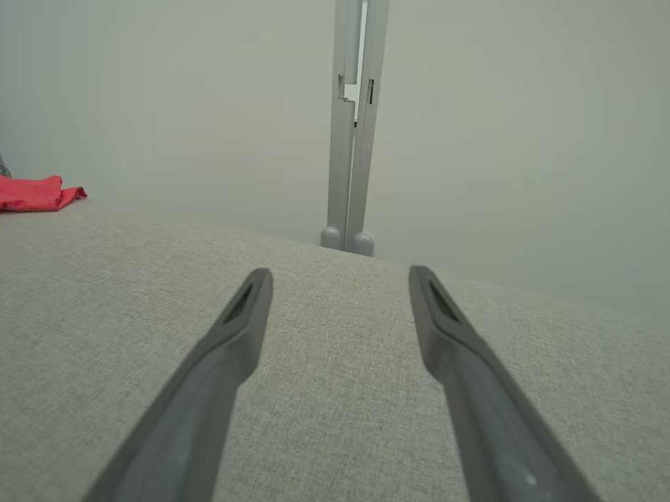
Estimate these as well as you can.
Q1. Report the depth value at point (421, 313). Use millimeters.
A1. Maybe 93 mm.

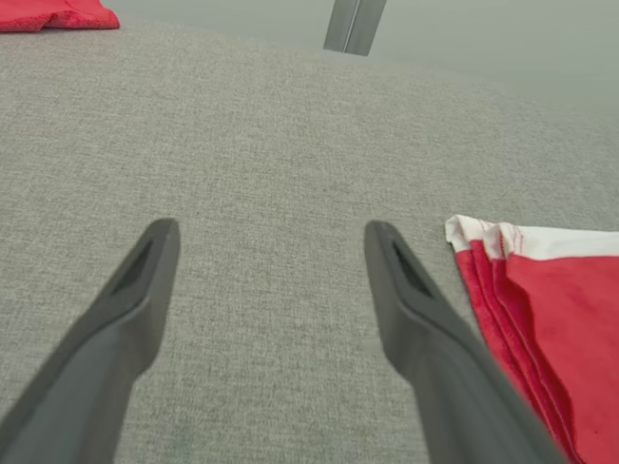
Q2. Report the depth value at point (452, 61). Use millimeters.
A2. Maybe 736 mm.

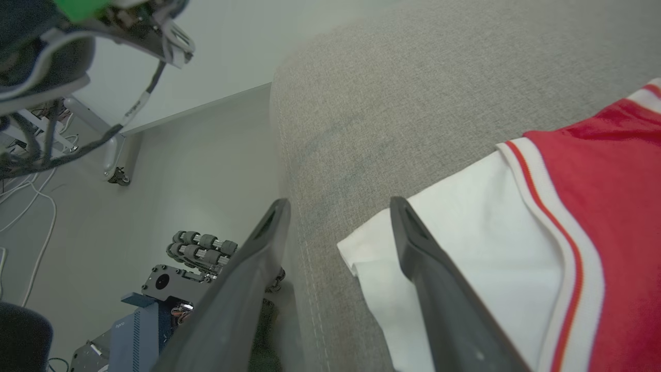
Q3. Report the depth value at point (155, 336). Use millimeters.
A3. Maybe 315 mm.

